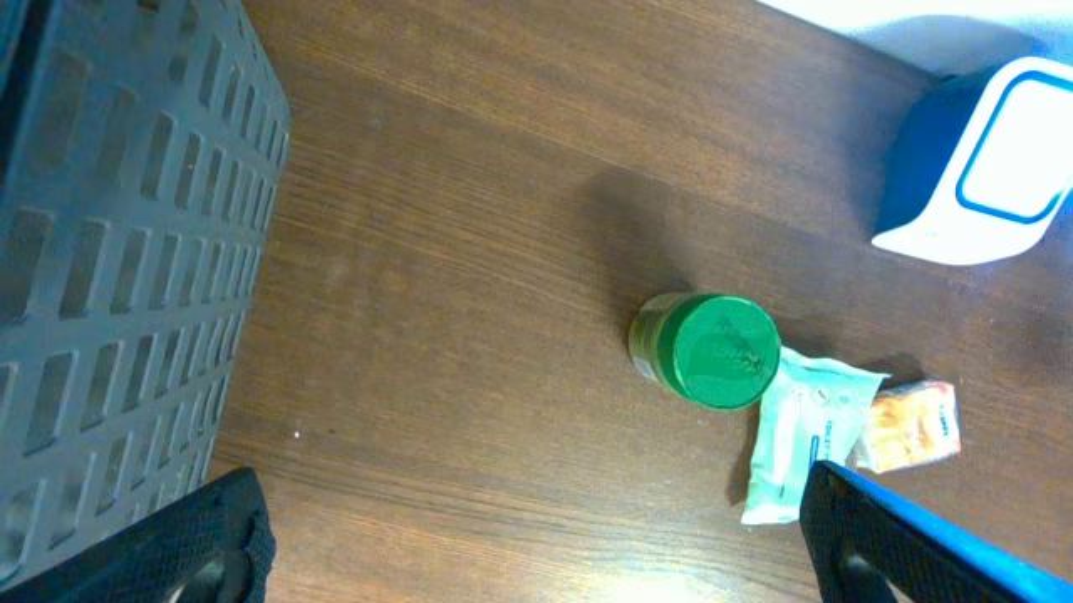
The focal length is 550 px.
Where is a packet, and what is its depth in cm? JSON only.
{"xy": [817, 399], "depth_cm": 38.1}
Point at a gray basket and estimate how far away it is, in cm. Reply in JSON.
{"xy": [146, 114], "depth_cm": 16.0}
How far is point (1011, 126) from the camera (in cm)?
34.0
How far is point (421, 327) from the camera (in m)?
0.367
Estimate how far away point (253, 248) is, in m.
0.323
